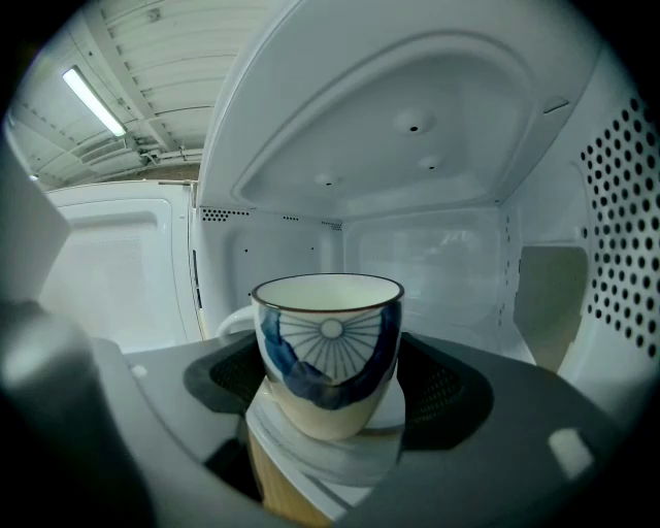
> How far does the camera sit from pixel 431,357? (Unit: centimeters)
7.1 centimetres
> Work out how far pixel 227,192 is from the camera's viewpoint. (Unit: centimeters)
11.9 centimetres
> How far into the scene is pixel 296,266, counting from the camera? (Unit: centimeters)
26.5 centimetres
> If you stretched a string from pixel 439,233 straight to pixel 227,192, how long would it be? (Unit: centimeters)
27.7 centimetres
> Is pixel 343,245 nearer the camera than pixel 219,189 is? True or false?
false
> Tell me the distance from the camera to pixel 439,233. (Unit: centimeters)
21.0 centimetres
